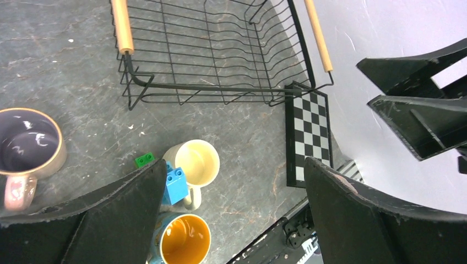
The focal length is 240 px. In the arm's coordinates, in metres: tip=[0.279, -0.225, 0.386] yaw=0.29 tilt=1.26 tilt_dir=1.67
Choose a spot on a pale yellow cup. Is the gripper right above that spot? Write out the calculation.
Pale yellow cup: at (191, 156)
Where the gripper would land: (136, 196)
Offset right in the picture: about 0.104 m
Offset up in the picture: about 0.089 m
Picture right, in the arm's axes = (cos(yaw), sin(yaw)) = (cos(0.29), sin(0.29)) = (0.958, 0.286)
Picture up, in the arm's axes = (-sin(yaw), cos(yaw)) = (-0.286, 0.958)
Move = offset right * picture right + offset up * picture up = 0.104 * (0.958, 0.286) + 0.089 * (-0.286, 0.958) = (0.074, 0.115) m
Target = tip + move = (0.279, -0.225) + (0.074, 0.115) = (0.353, -0.110) m
Distance to move = sqrt(0.074^2 + 0.115^2) = 0.137 m
Lined up (within 0.02 m)? 0.137 >= 0.02, so no
